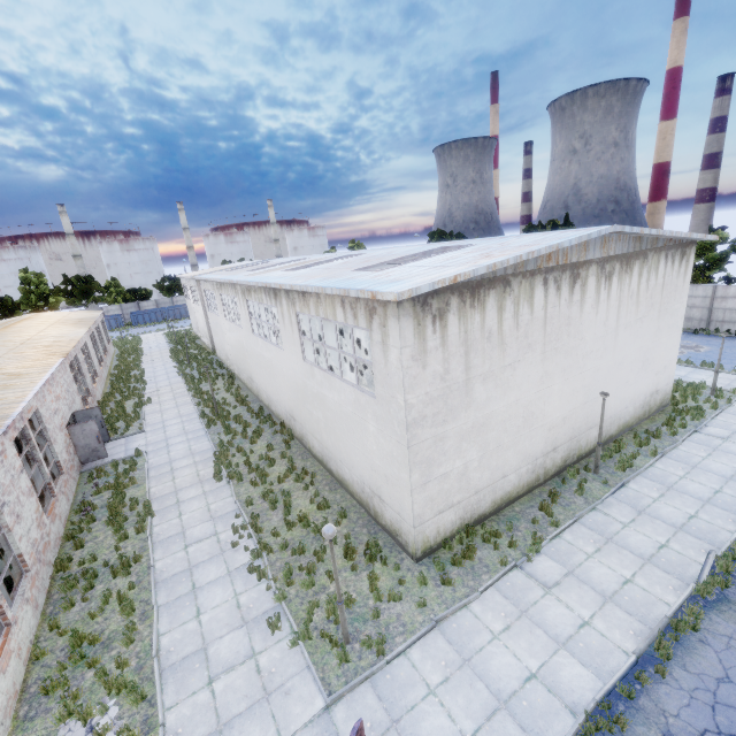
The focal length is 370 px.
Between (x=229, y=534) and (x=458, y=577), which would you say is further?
(x=229, y=534)

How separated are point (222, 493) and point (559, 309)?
14608 millimetres

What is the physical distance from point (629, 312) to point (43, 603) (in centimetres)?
2227

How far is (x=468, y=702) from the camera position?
760 cm

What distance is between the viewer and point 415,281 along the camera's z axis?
8.77 metres

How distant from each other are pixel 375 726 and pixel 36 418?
16.5 metres

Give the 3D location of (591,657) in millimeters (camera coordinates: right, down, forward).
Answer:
(4972, 6429, 8180)

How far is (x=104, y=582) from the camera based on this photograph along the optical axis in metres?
11.5

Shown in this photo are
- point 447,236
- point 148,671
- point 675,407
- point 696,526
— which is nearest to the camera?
point 148,671

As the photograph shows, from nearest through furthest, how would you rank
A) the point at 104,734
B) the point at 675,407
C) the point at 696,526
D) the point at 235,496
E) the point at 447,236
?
the point at 104,734 < the point at 696,526 < the point at 235,496 < the point at 675,407 < the point at 447,236

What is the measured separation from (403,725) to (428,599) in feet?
9.31

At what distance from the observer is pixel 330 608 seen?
31.7 ft

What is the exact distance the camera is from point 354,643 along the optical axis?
8.97 m

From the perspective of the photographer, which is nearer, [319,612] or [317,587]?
[319,612]

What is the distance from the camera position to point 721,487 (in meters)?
12.8

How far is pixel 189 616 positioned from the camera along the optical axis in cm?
1009

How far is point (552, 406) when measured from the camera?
42.9ft

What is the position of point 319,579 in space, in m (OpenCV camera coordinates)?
(-1.44, 6.22, 10.84)

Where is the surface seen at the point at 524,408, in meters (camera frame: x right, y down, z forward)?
(5.21, 1.36, 12.22)

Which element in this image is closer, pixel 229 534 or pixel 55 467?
pixel 229 534

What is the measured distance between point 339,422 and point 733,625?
1141cm

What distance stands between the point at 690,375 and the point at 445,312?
2147 cm

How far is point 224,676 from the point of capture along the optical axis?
8.54 meters
